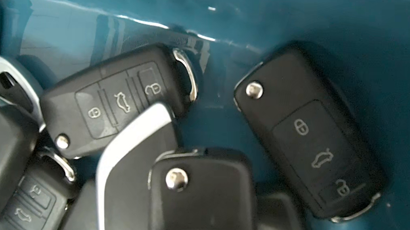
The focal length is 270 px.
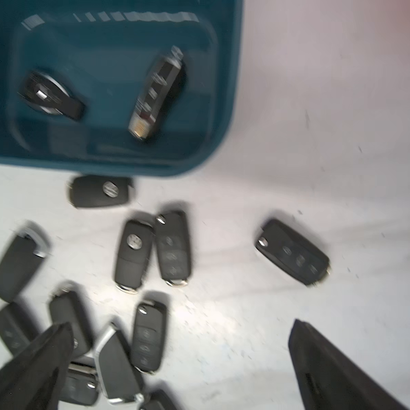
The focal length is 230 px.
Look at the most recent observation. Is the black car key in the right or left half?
right

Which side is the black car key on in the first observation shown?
right

